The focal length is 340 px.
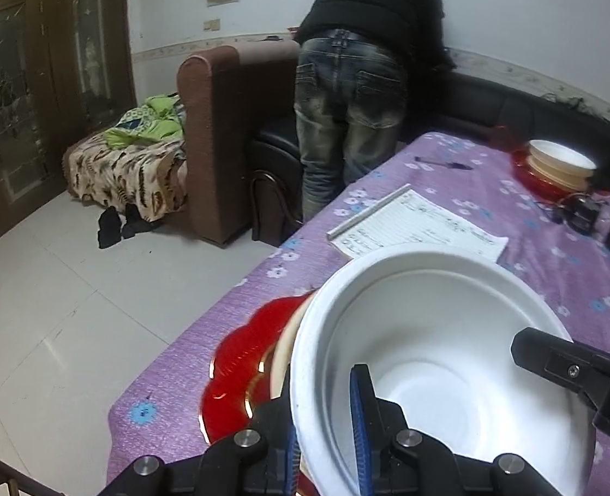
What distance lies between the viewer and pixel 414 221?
1.372 feet

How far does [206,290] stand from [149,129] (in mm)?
1072

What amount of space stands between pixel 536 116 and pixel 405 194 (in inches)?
50.62

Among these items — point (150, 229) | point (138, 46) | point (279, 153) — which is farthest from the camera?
point (138, 46)

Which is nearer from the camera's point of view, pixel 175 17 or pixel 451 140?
pixel 451 140

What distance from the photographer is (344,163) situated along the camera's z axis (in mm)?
1105

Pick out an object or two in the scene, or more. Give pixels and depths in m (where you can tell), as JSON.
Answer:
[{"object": "person", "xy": [359, 79], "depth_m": 0.831}, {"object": "red plate", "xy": [244, 381], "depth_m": 0.199}, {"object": "cream bowl", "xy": [288, 347]}]

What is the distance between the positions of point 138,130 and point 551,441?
2107 millimetres

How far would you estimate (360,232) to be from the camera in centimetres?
38.7

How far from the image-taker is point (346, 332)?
0.409ft

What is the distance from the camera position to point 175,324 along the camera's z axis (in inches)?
48.53

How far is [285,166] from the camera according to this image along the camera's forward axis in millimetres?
1356

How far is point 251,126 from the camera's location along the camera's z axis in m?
1.377

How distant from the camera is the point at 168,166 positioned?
4.862 feet

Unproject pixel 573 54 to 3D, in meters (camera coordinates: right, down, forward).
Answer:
(1.283, -1.024, 1.057)

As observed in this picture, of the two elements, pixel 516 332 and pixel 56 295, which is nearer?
pixel 516 332

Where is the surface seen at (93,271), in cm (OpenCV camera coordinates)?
(-110.4, 8.9, 149.6)

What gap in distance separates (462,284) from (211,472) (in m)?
0.128
